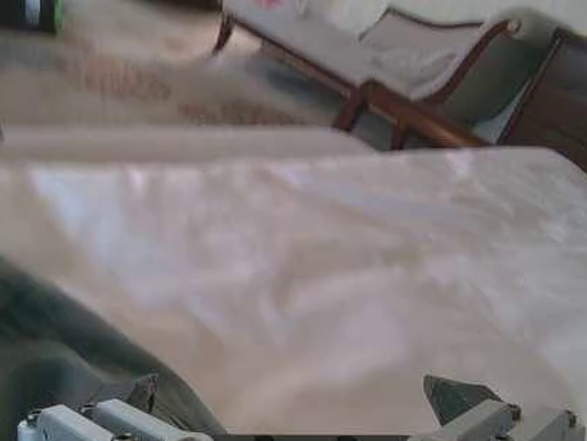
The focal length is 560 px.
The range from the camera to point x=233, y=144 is 122.4 cm.
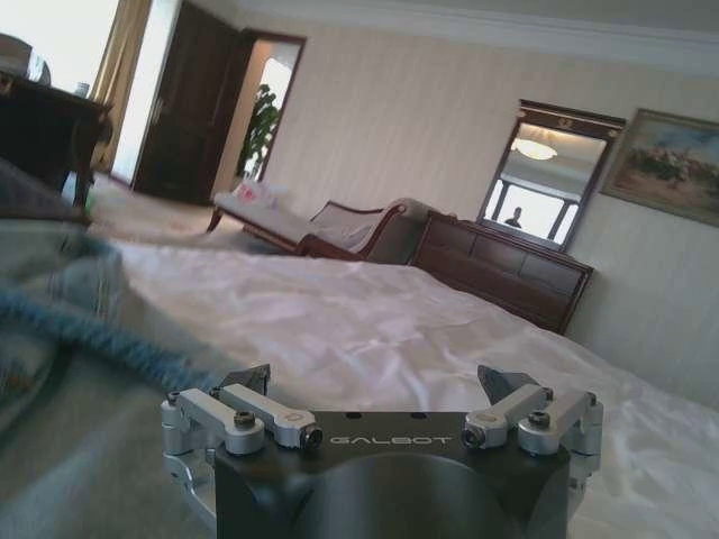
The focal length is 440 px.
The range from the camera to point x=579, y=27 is 312.3 cm.
